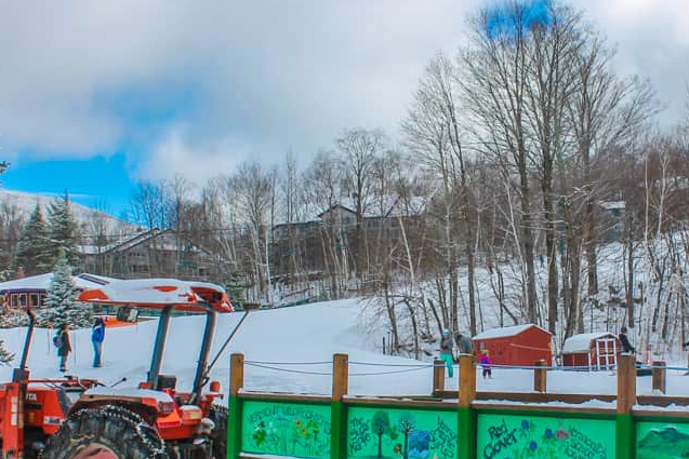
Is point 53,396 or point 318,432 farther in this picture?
point 53,396

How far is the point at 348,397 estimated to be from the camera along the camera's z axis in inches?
265

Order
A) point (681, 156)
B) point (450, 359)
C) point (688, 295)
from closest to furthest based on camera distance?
point (450, 359) → point (688, 295) → point (681, 156)

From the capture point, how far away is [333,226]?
63.1 m

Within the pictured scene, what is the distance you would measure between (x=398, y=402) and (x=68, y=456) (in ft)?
10.8

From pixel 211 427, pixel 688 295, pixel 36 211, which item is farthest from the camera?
pixel 36 211

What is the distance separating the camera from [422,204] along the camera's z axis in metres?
46.4

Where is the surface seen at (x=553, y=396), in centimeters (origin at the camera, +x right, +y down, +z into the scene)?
(183, 147, 741)

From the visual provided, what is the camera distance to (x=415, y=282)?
41676mm

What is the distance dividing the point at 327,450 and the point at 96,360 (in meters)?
23.5

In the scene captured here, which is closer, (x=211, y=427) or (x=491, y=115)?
(x=211, y=427)

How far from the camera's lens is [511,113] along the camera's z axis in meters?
37.2

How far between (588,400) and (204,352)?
373 centimetres

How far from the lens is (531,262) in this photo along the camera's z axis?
35.2m

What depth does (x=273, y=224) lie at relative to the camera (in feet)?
225

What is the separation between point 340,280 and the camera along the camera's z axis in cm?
6042

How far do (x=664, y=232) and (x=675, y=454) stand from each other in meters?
38.6

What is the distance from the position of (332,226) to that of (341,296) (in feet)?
21.6

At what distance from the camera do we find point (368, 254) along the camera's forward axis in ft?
169

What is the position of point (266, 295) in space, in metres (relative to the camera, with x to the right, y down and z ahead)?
(-5.41, 4.69, 62.07)

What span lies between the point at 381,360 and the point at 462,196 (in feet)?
37.8

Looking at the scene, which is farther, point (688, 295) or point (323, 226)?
point (323, 226)

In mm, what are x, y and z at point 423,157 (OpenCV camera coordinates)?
(3707, -3362, 40491)
